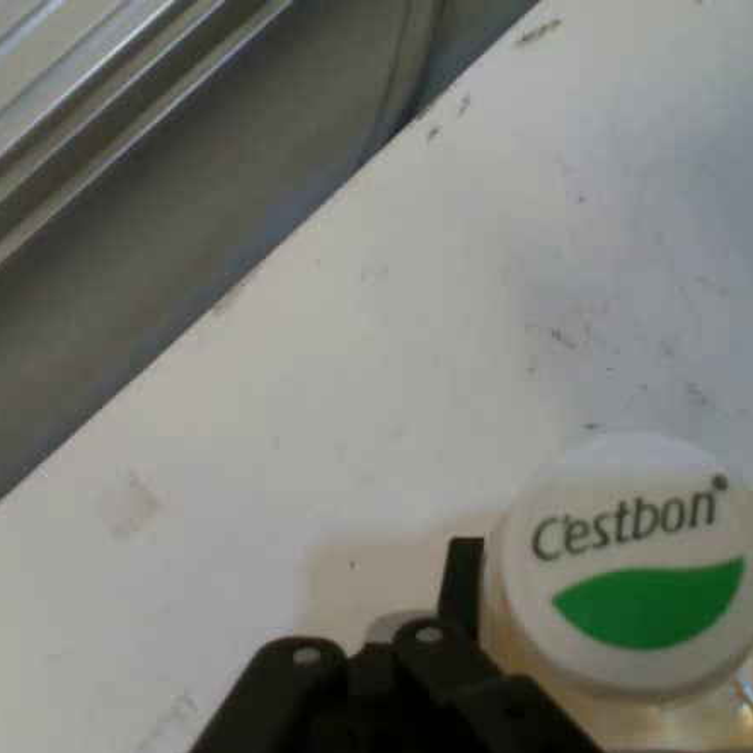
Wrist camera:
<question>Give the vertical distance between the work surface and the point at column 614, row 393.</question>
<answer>about 0.0 centimeters</answer>
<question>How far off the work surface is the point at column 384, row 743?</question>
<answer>about 19.9 centimeters</answer>
